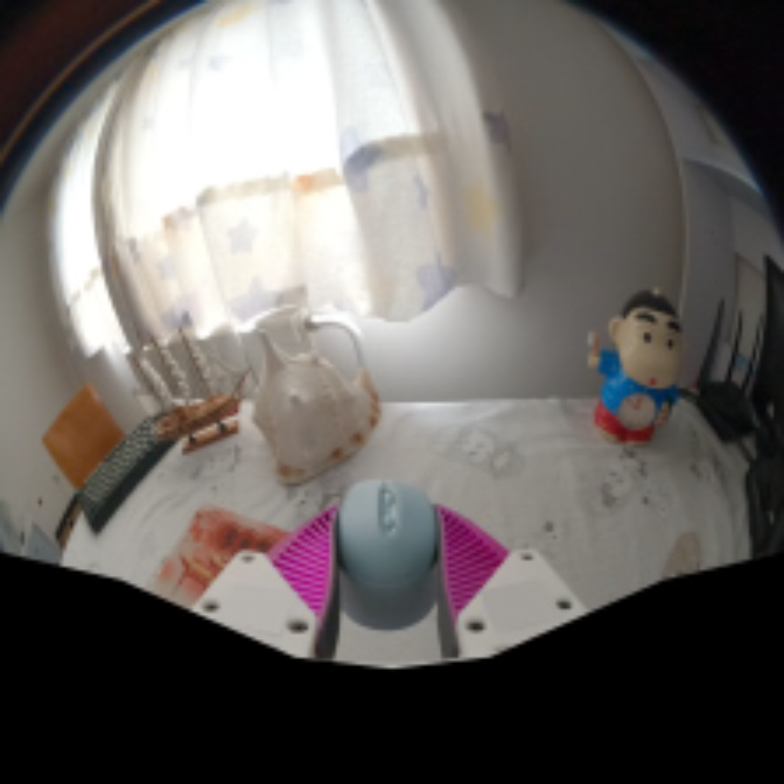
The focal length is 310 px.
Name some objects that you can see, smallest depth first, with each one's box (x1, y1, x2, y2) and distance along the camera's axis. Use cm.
cartoon boy figurine: [588, 290, 682, 444], 30.8 cm
red patterned cloth: [150, 508, 287, 606], 32.7 cm
wooden model ship: [130, 329, 248, 452], 46.0 cm

